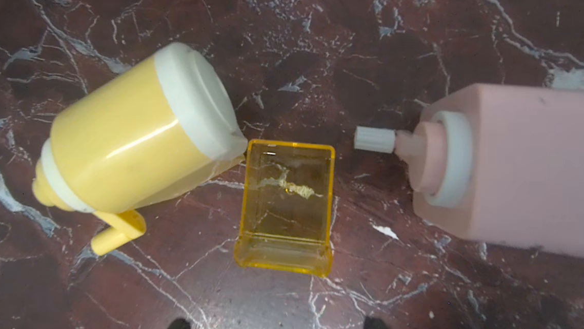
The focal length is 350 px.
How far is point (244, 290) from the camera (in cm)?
20.0
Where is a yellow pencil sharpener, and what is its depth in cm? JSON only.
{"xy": [132, 144], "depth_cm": 12.6}
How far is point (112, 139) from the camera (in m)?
0.126
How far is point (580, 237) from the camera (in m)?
0.112
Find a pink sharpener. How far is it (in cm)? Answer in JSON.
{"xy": [554, 177], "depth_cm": 11.3}
